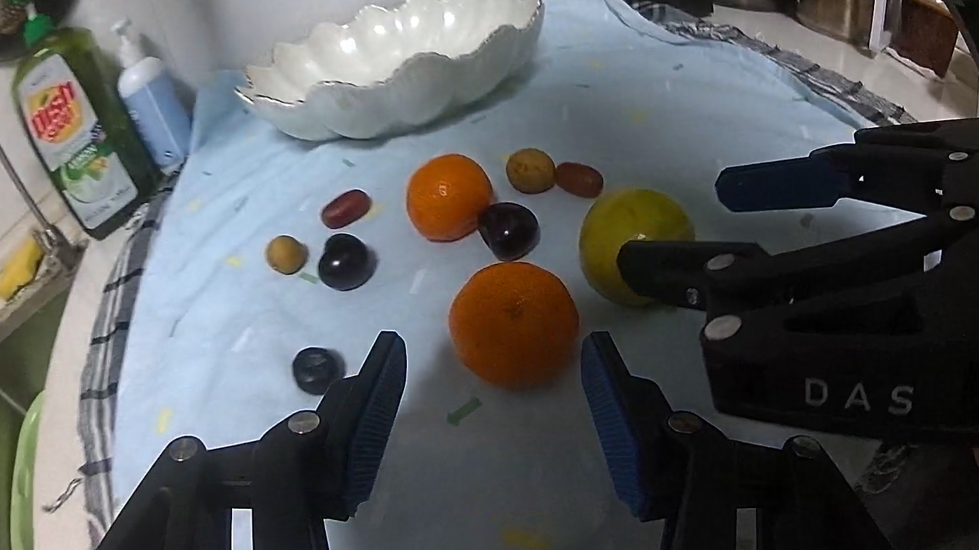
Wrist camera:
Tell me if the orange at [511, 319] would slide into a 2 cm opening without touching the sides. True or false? False
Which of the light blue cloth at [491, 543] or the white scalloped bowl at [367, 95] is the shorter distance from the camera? The light blue cloth
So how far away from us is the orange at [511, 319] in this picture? 14.1 cm
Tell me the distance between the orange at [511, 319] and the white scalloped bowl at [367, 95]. 18.4 cm
